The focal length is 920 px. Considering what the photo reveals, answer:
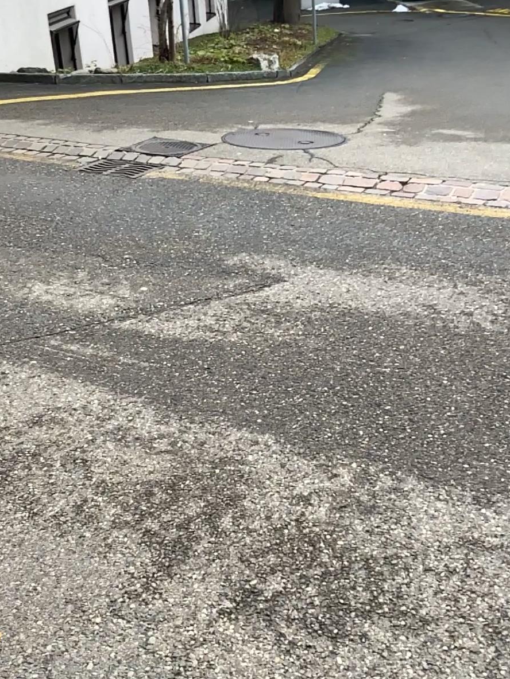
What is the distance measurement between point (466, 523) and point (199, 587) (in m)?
0.80

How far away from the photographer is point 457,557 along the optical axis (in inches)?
97.9

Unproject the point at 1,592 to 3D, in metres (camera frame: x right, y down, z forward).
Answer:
(-0.67, 0.66, 2.37)

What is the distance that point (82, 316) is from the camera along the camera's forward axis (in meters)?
4.03

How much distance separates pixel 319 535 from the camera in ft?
8.48

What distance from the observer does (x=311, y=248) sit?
4798mm

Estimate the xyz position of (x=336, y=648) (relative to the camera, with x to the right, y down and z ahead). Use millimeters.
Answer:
(198, 743, 2181)

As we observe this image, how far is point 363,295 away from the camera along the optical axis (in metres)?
4.22

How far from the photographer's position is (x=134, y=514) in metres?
2.68

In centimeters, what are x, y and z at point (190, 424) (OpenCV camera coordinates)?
(-22, 29, 316)

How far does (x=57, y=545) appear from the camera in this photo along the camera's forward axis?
2551 mm

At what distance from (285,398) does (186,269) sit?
1415 millimetres

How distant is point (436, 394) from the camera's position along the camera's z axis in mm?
3351

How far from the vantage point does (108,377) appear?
138 inches
